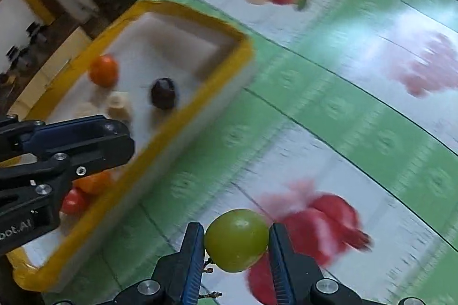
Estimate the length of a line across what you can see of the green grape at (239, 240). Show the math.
Real span ≈ 2.5 cm
Edges: (223, 213), (253, 264)
Span in pixels = sqrt((253 - 223)^2 + (264 - 213)^2) = 59 px
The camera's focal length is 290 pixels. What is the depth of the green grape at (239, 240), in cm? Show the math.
Depth = focal length * real span / span in pixels = 290 * 2.5 / 59 = 12.3 cm
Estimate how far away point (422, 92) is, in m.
0.197
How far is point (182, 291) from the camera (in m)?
0.078
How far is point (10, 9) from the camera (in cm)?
129.4
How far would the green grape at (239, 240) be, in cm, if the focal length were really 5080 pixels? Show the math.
Depth = focal length * real span / span in pixels = 5080 * 2.5 / 59 = 215.3 cm
